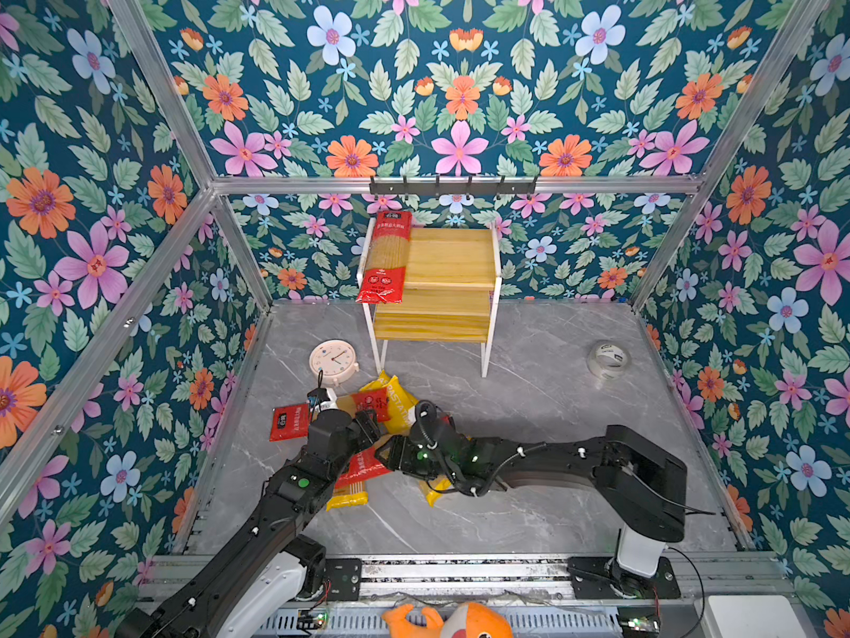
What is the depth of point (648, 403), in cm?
100.6
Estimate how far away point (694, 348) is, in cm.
101.7
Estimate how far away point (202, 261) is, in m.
0.960
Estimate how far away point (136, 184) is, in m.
0.747
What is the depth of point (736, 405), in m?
0.889
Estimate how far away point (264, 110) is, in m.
0.829
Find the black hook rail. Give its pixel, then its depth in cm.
(405, 188), 93.6 cm
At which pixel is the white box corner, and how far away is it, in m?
(716, 621), 0.671 m
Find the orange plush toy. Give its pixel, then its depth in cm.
(468, 619), 64.3 cm
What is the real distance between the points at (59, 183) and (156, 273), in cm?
20.0
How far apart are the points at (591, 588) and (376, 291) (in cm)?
70.3
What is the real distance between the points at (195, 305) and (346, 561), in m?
0.677
